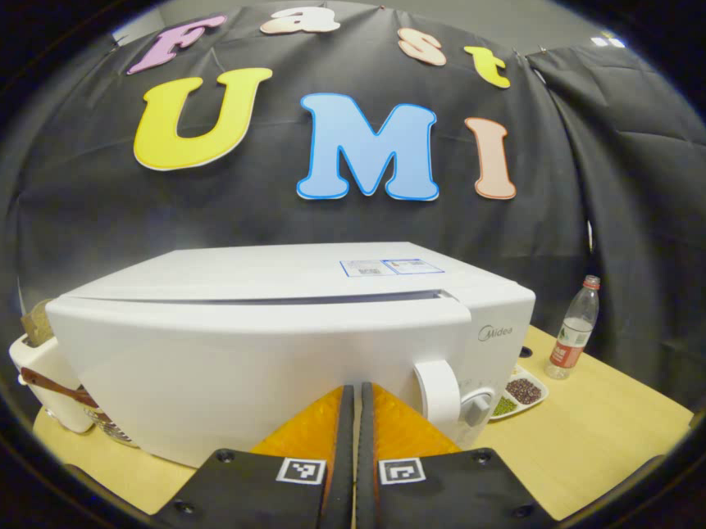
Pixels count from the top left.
The estimated depth of the point at (359,297) from the camera is 17.8 centimeters.
The estimated depth of the point at (415,300) from the camera is 17.0 centimeters.
The estimated depth of the point at (295,430) from the camera is 9.2 centimeters.
The estimated depth of the point at (523,280) from the camera is 70.1 centimeters.
The estimated depth of the point at (188,273) from the camera is 22.5 centimeters.
